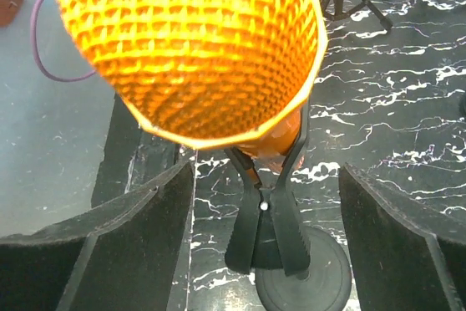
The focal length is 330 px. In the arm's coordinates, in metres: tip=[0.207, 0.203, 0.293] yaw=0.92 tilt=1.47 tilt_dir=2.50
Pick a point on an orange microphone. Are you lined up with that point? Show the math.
Orange microphone: at (195, 17)
Going straight down, the gripper lands at: (295, 280)
Offset right in the image ≈ 0.002 m
Offset up in the image ≈ -0.022 m (measured in the arm's xy plane; from this camera angle, the point appears above the landing spot)
Image right, in the arm's axes = (cos(yaw), sin(yaw)) = (cos(0.92), sin(0.92)) = (0.606, 0.796)
Image up, in the arm's axes = (-sin(yaw), cos(yaw)) = (-0.796, 0.606)
Move = offset right × image right + offset up × image up = 0.002 × (0.606, 0.796) + (-0.022) × (-0.796, 0.606) = (0.019, -0.012) m
Goal = tip + move = (0.207, 0.203) + (0.019, -0.012) = (0.226, 0.191) m
Distance to move = √(0.019² + (-0.012)²) = 0.022 m
Lined up (within 0.02 m)? 0.022 ≥ 0.02, so no
